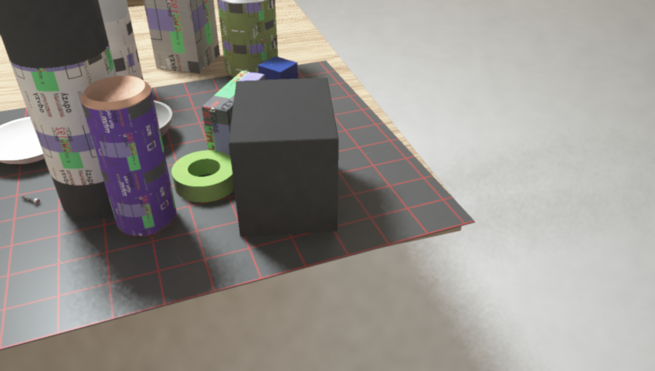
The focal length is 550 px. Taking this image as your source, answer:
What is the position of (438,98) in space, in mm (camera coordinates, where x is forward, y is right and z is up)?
(2113, 423, 332)

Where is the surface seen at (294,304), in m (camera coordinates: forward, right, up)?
(1.287, -0.076, -0.276)

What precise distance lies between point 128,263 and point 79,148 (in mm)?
106

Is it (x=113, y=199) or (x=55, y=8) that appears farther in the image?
(x=113, y=199)

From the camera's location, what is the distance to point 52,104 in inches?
17.27

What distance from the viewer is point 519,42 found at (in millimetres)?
2559

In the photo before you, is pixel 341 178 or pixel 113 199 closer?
pixel 113 199

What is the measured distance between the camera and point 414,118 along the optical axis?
198.8 centimetres

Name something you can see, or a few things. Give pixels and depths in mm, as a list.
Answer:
- box (284, 157): 445 mm

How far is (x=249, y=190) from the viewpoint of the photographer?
1.514 ft

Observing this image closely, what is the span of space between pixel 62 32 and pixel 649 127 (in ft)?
6.645

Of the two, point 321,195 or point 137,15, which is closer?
point 321,195

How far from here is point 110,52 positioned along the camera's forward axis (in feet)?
1.511

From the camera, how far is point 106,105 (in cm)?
41.1

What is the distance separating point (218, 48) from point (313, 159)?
16.83 inches

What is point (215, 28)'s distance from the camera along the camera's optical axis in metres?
0.790

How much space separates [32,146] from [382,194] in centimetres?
38.5

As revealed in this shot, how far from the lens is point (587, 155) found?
1795 millimetres
